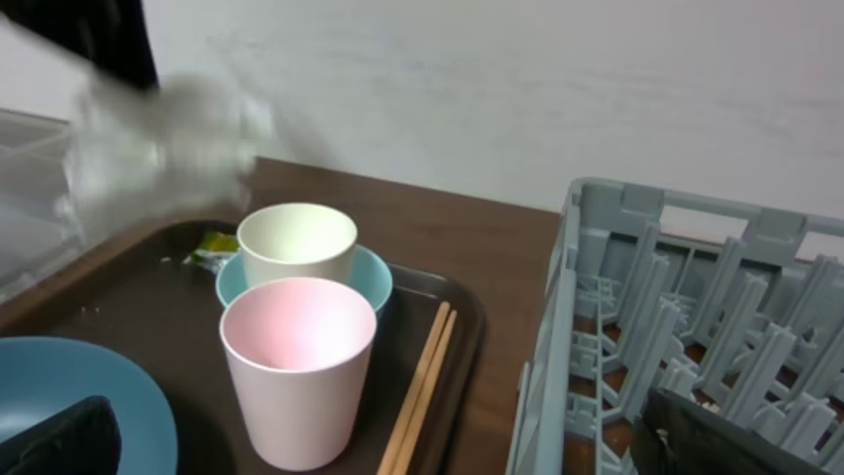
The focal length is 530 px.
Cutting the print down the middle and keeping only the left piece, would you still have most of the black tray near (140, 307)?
Yes
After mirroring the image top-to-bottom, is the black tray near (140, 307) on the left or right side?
Left
